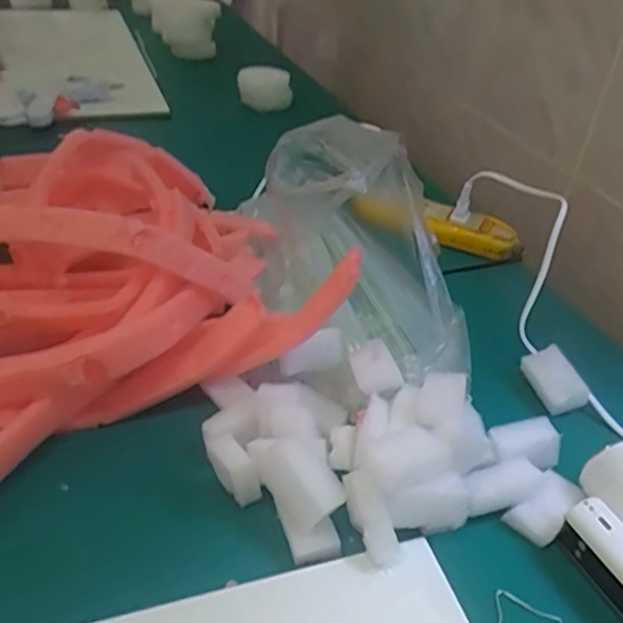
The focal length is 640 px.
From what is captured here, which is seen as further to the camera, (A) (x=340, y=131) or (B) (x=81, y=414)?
(A) (x=340, y=131)

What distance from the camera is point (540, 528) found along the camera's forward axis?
408mm

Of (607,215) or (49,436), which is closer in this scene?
(49,436)

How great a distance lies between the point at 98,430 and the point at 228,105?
656 millimetres

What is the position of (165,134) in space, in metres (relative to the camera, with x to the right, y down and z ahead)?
(-0.215, -0.260, 0.941)

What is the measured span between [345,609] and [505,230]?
45.3 centimetres

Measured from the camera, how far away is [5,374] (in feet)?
1.36

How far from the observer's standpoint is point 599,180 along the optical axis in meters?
0.75

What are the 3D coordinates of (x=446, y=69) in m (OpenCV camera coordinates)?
(0.215, -0.384, 1.015)

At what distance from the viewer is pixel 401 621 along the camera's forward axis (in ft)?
1.16

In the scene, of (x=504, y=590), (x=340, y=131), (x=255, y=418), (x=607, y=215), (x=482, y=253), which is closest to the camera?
(x=504, y=590)

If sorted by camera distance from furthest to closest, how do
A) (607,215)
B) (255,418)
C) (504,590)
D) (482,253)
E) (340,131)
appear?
1. (607,215)
2. (482,253)
3. (340,131)
4. (255,418)
5. (504,590)

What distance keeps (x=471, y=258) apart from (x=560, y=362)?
0.20m

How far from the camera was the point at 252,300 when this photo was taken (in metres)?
0.45

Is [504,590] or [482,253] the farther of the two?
[482,253]

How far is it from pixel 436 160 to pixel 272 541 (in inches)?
32.43

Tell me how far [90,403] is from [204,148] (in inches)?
23.17

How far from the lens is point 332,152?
1.768 feet

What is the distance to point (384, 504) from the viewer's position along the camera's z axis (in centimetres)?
37.1

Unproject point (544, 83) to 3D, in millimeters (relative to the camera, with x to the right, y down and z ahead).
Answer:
(300, -293, 824)

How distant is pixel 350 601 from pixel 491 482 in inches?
4.98

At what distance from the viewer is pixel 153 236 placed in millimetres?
451

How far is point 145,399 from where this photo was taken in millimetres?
462
